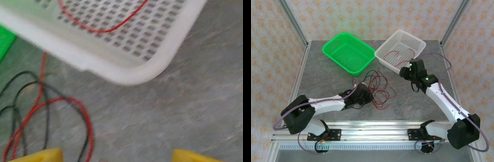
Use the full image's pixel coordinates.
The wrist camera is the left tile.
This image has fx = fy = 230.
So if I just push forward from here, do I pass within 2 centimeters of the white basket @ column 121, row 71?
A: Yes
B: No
A
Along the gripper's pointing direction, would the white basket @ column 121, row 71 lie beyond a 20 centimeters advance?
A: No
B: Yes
A
